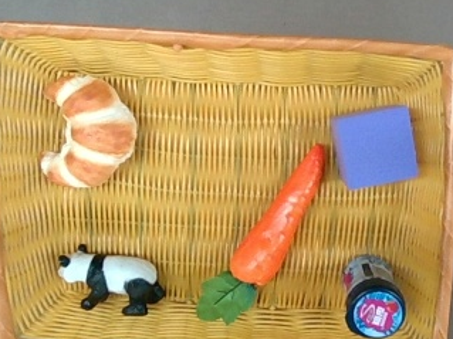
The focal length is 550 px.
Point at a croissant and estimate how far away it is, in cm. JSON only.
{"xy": [98, 145], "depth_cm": 46.3}
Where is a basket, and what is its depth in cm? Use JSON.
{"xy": [232, 109], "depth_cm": 51.1}
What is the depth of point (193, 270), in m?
0.53
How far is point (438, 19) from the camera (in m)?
0.51
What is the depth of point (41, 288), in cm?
50.6
